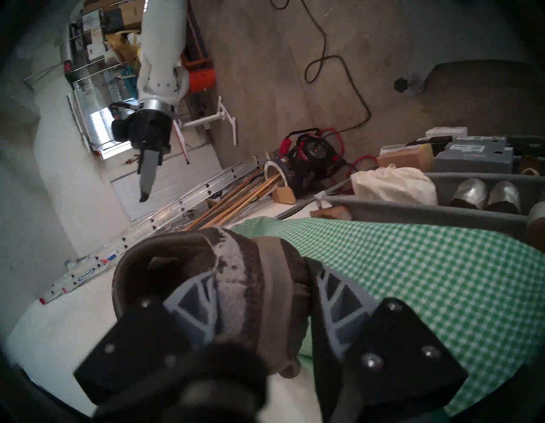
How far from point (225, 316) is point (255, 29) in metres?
2.09

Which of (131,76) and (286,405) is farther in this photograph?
(131,76)

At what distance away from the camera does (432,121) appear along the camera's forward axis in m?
0.81

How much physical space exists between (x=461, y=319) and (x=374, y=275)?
6.9 cm

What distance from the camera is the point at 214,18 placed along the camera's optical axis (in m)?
1.94

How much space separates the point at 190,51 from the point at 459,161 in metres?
3.37

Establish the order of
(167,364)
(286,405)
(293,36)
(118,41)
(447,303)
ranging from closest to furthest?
(167,364)
(447,303)
(286,405)
(293,36)
(118,41)

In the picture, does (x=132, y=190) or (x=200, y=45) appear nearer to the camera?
(x=200, y=45)

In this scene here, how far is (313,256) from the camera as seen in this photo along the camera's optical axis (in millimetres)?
224

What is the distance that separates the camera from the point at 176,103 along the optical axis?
41.2cm

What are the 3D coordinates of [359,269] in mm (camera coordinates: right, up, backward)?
(76, -51, -173)

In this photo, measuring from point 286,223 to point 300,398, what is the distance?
0.37 meters

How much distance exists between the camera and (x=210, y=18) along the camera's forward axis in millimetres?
2009

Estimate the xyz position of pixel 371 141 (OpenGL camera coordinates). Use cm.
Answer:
(57.8, 39.3, -114.5)

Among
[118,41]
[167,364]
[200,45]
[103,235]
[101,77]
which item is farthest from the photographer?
[103,235]

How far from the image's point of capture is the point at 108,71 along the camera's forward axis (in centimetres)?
270.5

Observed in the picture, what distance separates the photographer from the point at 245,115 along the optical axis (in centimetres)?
236.4

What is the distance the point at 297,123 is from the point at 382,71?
0.83 m

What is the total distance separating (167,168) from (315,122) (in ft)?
10.56

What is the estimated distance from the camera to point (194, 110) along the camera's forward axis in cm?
350.8

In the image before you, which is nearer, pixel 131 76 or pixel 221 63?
pixel 221 63

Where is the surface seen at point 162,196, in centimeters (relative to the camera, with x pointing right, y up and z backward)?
(-202.8, 24.7, -375.2)

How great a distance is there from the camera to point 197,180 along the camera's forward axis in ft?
13.13
